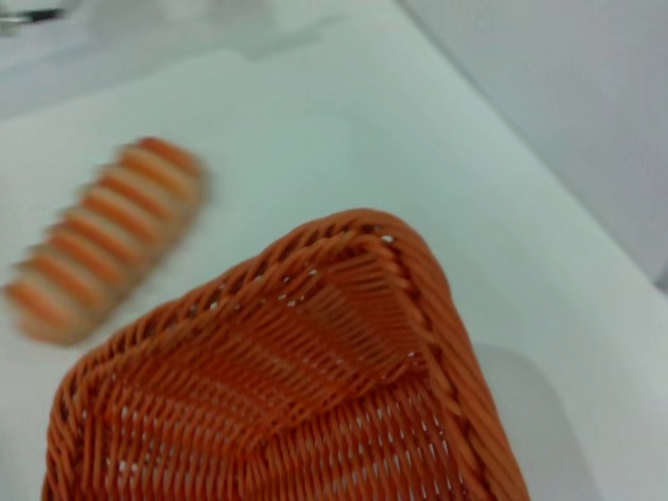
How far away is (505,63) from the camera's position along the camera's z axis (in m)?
0.412

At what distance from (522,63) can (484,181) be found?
75 millimetres

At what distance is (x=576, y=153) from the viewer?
38.1 centimetres

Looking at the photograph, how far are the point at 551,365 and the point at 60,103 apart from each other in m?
0.386

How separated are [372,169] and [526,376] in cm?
16.6

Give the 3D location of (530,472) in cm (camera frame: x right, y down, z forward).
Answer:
(9.3, 10.8, 31.4)

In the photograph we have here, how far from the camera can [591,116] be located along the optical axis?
35.9 cm

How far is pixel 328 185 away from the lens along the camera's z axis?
0.416 m

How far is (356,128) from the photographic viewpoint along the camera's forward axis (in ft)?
1.446

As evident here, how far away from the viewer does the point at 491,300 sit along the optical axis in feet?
1.198

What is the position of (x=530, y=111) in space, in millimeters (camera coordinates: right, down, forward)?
(121, -90, 407)

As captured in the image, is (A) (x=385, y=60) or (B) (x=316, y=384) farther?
(A) (x=385, y=60)

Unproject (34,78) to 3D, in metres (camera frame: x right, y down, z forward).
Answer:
(-0.233, -0.132, 0.487)

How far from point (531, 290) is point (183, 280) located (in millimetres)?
207

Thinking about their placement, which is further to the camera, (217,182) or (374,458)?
(217,182)

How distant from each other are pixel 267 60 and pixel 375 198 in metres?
0.155

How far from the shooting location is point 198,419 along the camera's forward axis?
301 mm

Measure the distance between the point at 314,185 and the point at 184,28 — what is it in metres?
0.194

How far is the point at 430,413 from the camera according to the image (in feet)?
0.983

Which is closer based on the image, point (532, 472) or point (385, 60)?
point (532, 472)

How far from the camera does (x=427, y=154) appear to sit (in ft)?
1.393
